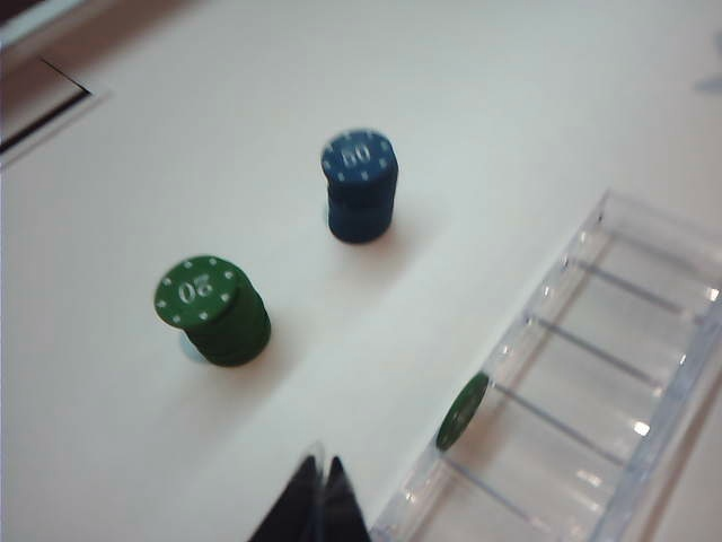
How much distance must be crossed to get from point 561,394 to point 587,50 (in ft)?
0.86

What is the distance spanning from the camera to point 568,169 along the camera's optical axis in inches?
12.30

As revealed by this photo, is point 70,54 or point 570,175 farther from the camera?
point 70,54

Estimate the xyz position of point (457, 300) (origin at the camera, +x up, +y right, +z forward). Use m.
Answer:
(-0.015, 0.046, 0.274)

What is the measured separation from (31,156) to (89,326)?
0.574 feet

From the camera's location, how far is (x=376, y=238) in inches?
11.87

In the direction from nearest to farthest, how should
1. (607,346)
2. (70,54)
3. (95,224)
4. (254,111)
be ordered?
(607,346), (95,224), (254,111), (70,54)

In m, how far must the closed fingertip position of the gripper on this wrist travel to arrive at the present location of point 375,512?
0.14

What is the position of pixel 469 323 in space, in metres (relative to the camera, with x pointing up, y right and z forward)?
(-0.027, 0.051, 0.266)

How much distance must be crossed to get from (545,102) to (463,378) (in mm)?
206

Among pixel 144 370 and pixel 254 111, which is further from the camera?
pixel 254 111

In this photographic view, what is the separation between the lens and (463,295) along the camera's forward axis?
10.82 inches

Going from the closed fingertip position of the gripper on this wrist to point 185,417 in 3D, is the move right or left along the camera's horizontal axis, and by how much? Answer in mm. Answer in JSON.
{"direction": "left", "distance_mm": 84}

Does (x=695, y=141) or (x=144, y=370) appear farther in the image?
(x=695, y=141)

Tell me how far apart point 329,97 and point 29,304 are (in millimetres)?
239

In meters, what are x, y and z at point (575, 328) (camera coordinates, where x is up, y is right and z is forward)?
(-0.028, 0.102, 0.256)

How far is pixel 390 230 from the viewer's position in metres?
0.30

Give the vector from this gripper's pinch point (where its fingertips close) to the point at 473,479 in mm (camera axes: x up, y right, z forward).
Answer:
(-52, 54, 130)

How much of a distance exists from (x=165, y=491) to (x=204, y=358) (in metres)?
0.07

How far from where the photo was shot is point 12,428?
0.27 m

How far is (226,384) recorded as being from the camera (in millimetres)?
265

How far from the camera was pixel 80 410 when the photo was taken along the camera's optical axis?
0.878 feet

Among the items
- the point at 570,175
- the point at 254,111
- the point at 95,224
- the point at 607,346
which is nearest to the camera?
the point at 607,346

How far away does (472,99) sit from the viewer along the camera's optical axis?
35.7 centimetres

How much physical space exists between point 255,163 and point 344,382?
0.568 feet

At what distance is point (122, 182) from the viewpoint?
0.36 meters

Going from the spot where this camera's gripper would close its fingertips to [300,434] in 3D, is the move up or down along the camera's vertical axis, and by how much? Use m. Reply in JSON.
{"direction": "down", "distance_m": 0.040}
